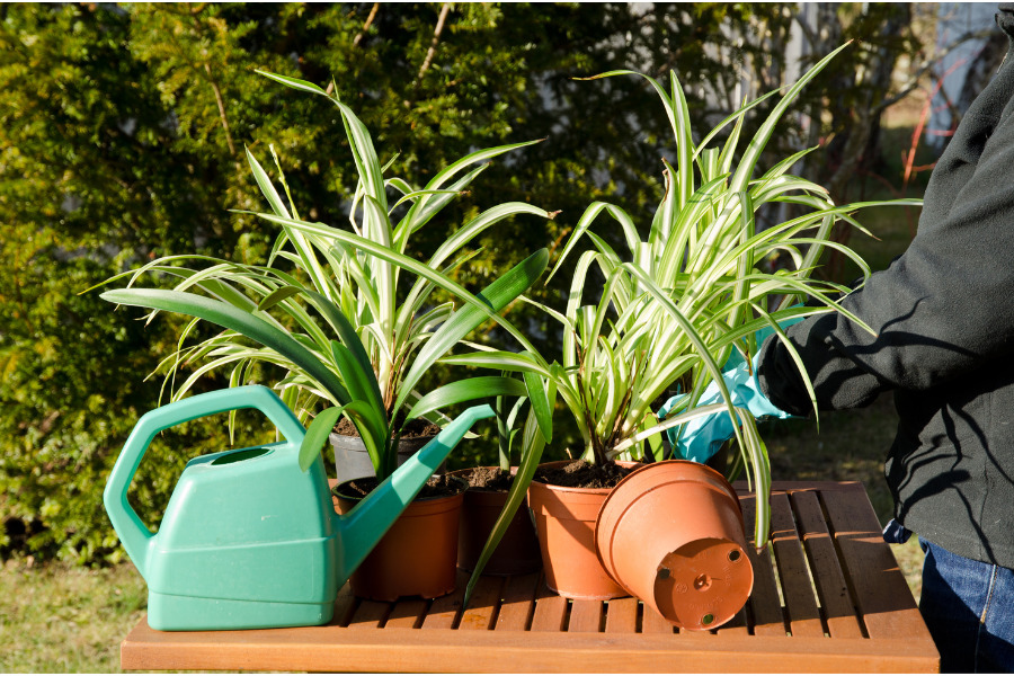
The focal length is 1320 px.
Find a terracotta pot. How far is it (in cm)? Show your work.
Position in the image: (678, 543)
Edges: (631, 473), (728, 620)
Size in pixels = √((728 − 631)² + (620 − 473)²) = 176 px
True size ≈ 15.3 cm
Distance from the camera = focal length × true size / size in pixels = 1320 × 15.3 / 176 = 114.8 cm
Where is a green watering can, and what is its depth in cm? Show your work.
Position in the image: (256, 521)
Edges: (127, 551), (492, 412)
Size in pixels = √((492 − 127)² + (551 − 412)²) = 391 px
True size ≈ 33.7 cm
Distance from the camera = focal length × true size / size in pixels = 1320 × 33.7 / 391 = 113.8 cm
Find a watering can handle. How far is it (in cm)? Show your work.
Position in the image: (170, 419)
Edges: (107, 512), (263, 385)
Size in pixels = √((263 − 107)² + (512 − 385)²) = 201 px
True size ≈ 17.3 cm
Distance from the camera = focal length × true size / size in pixels = 1320 × 17.3 / 201 = 113.6 cm
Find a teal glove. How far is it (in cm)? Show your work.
Position in the image: (720, 421)
Edges: (678, 453), (802, 318)
Size in pixels = √((802 − 678)² + (453 − 318)²) = 183 px
True size ≈ 18.3 cm
Distance from the camera = focal length × true size / size in pixels = 1320 × 18.3 / 183 = 132.0 cm
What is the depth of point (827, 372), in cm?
119.4
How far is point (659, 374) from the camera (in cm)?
126.3
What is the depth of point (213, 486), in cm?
112.4
